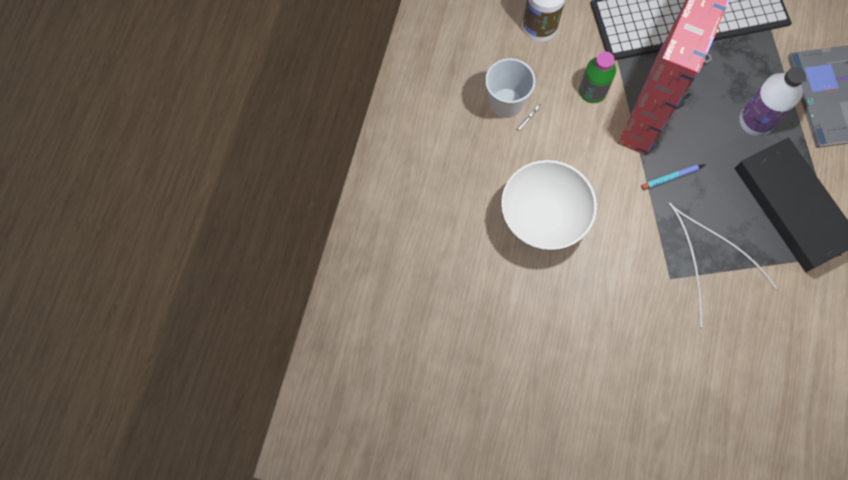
The estimated depth of the bottle located at <772, 102> from the camera is 1.31m.
With the box located at <673, 72> set to zero depth, the bowl located at <549, 205> sits at 0.23m.
Between pixel <130, 454> and pixel <529, 180>, the nearer to the camera turns out to be pixel <529, 180>.
Pixel <91, 383> has a depth from the camera of 1.93m.
The estimated depth of pixel <771, 29> from the camera is 1.48m.
From where the picture was taken, pixel <537, 326> is about 1.32m away.
